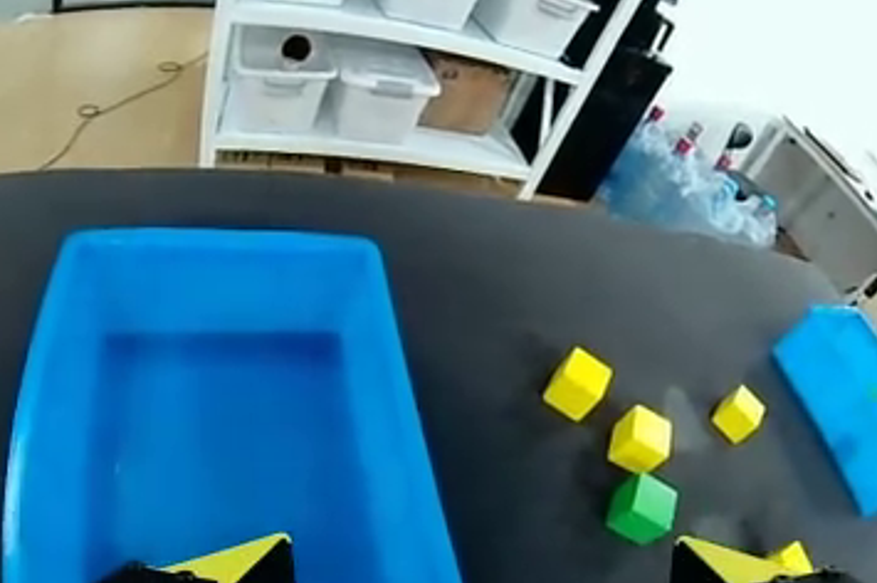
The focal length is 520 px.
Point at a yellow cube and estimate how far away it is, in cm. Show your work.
Position in the image: (641, 440)
Opposite edges: (628, 467), (654, 414)
Size in the image = √((654 - 628)² + (467 - 414)²) = 59 px
Physical size ≈ 3.9 cm
Depth = focal length · physical size / size in the image = 520 · 3.9 / 59 = 34.4 cm
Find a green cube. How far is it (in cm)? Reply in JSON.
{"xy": [641, 515], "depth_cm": 28.3}
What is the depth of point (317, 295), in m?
0.277
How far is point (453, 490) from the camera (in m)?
0.280
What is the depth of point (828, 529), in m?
0.381
